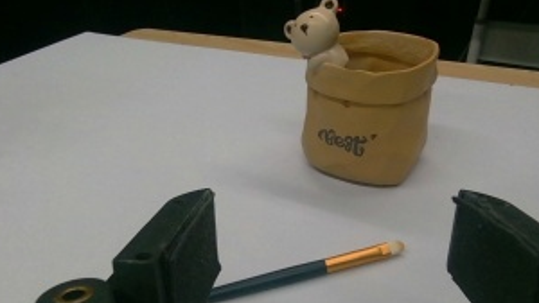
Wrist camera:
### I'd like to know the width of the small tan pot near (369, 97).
0.073 meters.

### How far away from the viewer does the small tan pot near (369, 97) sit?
0.215 meters.

